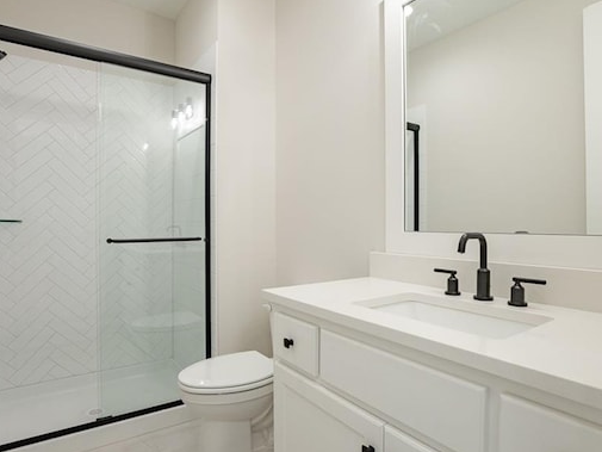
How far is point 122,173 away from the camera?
2332mm

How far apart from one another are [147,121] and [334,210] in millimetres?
1348

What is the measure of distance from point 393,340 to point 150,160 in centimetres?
204

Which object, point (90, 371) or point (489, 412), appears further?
point (90, 371)

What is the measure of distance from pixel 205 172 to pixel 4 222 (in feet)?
4.32

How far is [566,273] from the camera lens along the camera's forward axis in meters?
1.04

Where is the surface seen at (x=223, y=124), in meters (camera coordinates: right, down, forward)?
(-0.45, -0.59, 2.19)

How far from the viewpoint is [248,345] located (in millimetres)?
2252

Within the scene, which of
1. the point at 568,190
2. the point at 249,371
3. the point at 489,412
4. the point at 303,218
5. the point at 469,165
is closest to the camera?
the point at 489,412

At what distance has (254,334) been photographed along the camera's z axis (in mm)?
2272

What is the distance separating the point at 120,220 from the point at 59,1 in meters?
1.57

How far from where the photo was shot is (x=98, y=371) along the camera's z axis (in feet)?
7.76

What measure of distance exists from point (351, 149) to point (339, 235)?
1.37ft

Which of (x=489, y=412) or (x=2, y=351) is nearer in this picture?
(x=489, y=412)

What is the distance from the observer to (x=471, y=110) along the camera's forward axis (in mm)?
1336

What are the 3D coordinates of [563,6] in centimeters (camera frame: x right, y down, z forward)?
(76, -64, 110)

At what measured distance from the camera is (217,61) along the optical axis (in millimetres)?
2163

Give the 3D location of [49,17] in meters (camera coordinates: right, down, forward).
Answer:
(-1.67, -1.38, 2.47)

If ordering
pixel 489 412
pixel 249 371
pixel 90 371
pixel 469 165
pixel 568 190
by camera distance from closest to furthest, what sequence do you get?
pixel 489 412
pixel 568 190
pixel 469 165
pixel 249 371
pixel 90 371

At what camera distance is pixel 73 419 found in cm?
200

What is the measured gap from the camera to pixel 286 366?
4.11ft

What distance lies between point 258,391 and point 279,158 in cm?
133

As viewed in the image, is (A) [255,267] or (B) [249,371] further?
(A) [255,267]
